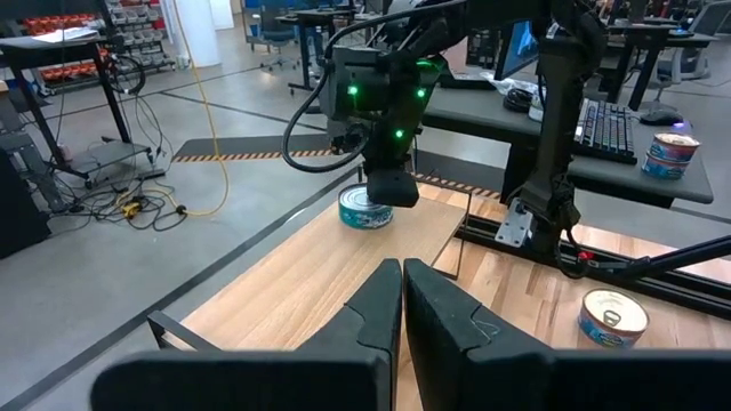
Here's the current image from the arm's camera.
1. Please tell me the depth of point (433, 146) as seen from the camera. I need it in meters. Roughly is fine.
3.5
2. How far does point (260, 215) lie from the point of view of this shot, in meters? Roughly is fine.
2.4
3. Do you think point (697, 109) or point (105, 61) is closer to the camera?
point (105, 61)
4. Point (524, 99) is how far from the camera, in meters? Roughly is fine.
1.0
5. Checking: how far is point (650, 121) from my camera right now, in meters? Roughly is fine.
1.2
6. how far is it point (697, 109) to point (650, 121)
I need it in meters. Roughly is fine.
4.1
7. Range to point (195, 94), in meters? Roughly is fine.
4.8
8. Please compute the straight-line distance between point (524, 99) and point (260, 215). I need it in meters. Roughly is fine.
1.8
